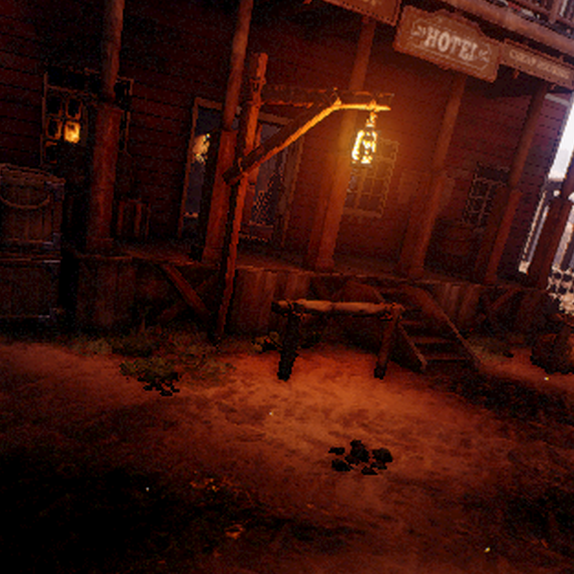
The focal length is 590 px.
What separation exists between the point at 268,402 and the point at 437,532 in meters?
2.35

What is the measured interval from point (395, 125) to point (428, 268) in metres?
2.99

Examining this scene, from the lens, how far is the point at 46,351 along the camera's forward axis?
615 cm

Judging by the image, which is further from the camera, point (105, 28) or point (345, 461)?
point (105, 28)

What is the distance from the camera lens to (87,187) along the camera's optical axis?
279 inches

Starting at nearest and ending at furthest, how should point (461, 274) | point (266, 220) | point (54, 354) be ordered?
1. point (54, 354)
2. point (461, 274)
3. point (266, 220)

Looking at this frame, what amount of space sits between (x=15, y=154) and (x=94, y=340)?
382 cm

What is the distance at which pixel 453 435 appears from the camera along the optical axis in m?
6.00

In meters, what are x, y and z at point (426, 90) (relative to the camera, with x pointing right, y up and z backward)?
(2.70, 3.84, -13.71)

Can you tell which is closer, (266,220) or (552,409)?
(552,409)

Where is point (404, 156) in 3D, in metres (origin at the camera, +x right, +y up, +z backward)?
(2.34, 2.59, -13.78)

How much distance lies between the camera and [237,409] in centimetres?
548

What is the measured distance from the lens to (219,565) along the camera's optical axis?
3033 millimetres

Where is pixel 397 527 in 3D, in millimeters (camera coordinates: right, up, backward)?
(736, -1630, -3904)

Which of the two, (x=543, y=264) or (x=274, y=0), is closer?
(x=274, y=0)

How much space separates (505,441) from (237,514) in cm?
352

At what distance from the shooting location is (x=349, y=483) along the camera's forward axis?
4.41 metres

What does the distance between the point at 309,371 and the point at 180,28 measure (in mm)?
6192

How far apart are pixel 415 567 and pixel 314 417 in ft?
7.73

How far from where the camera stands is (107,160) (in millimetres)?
7046

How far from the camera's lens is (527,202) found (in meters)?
16.7

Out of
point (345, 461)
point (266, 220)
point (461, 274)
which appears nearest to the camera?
point (345, 461)

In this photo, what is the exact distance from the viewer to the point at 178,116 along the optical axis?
10447mm
